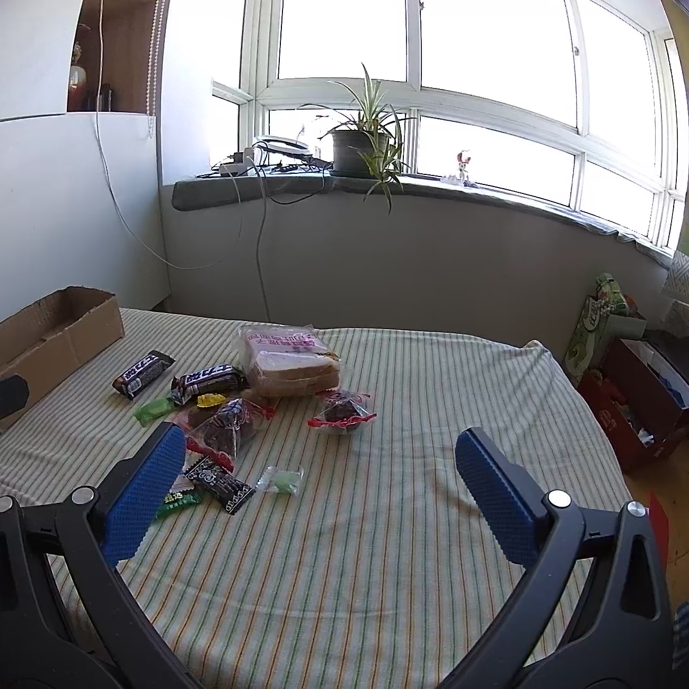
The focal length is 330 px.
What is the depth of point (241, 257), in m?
0.783
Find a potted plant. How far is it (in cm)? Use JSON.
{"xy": [370, 159], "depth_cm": 54.0}
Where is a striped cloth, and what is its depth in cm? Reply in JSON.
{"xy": [373, 577], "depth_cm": 16.5}
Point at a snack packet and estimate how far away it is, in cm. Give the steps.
Position in the image: (343, 412)
Endpoints: (319, 406), (374, 417)
Span in the image = √((374 − 319)² + (417 − 406)²) = 56 px
Physical span ≈ 4.7 cm
Depth = focal length × physical span / span in the image = 330 × 4.7 / 56 = 27.7 cm
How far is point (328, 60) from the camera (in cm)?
109.1
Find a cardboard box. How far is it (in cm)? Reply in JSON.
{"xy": [72, 312], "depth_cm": 45.6}
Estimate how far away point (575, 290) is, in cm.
67.3
